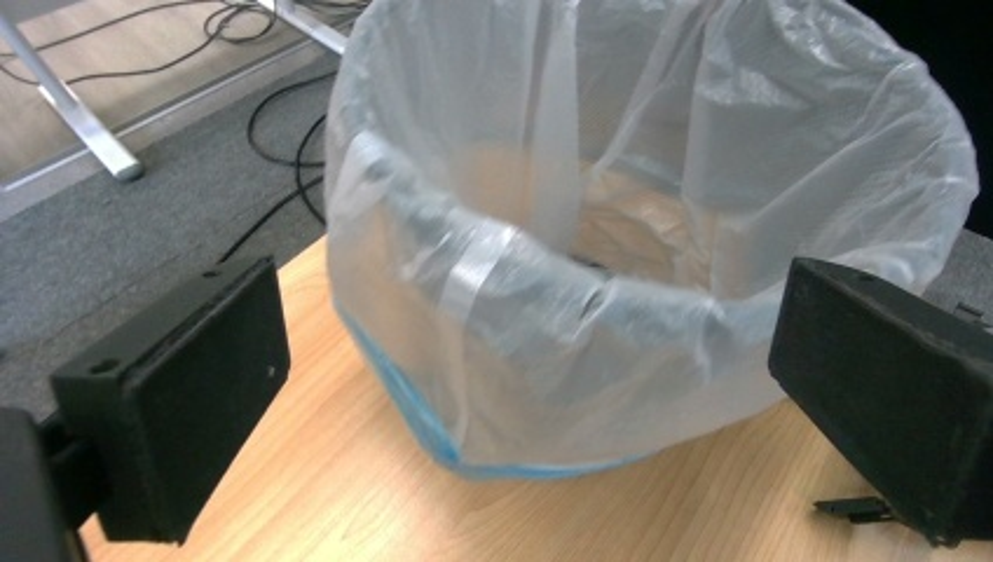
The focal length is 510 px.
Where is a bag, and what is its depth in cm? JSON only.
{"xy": [598, 155], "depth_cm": 35.7}
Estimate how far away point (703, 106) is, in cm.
28.3
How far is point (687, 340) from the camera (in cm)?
13.5
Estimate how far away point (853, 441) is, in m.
0.077
